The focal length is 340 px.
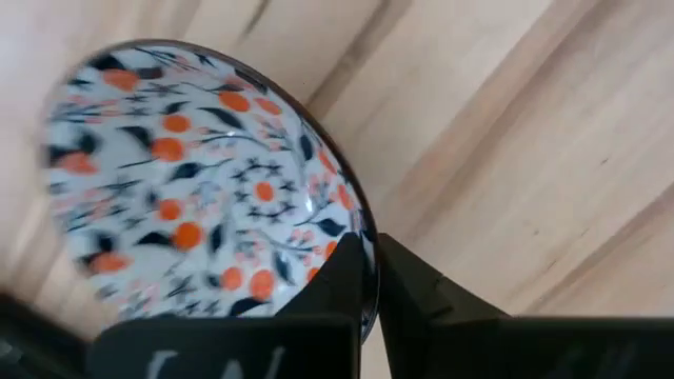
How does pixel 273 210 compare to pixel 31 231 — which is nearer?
pixel 273 210

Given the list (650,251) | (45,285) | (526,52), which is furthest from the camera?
(45,285)

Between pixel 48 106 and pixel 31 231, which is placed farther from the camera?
pixel 31 231

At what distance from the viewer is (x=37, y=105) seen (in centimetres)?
15.9

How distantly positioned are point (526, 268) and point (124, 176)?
0.187 meters

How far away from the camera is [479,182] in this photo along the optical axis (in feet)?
0.517

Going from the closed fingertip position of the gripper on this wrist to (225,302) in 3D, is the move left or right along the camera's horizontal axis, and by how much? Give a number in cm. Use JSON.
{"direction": "left", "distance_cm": 6.0}

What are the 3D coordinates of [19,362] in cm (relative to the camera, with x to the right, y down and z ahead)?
(-18.8, 10.0, 19.9)

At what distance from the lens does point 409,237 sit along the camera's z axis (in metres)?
0.168

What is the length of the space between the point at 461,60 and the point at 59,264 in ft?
0.759

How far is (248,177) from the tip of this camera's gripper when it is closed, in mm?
66

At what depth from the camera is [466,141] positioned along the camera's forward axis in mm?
152

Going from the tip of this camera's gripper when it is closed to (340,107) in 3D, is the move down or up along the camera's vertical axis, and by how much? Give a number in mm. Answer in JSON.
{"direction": "up", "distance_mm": 57}

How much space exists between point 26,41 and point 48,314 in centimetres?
15.0

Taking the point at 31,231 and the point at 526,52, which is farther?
the point at 31,231

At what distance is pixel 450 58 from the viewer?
0.469ft

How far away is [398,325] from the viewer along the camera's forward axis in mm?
77

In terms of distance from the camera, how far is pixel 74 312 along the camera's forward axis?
197 mm

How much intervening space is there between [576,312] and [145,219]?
0.212 m

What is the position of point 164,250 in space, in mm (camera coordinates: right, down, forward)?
(-75, 24, 146)

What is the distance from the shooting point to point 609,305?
172 millimetres

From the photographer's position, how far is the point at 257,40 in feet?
0.486

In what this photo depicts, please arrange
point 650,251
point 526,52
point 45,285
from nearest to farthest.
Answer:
point 526,52 < point 650,251 < point 45,285

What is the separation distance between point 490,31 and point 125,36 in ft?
0.510

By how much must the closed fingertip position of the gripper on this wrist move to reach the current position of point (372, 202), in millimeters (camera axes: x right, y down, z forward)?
(5, -14, 54)

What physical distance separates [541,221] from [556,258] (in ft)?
0.072

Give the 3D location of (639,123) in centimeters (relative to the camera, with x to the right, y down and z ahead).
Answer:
(13.0, -3.0, 14.6)
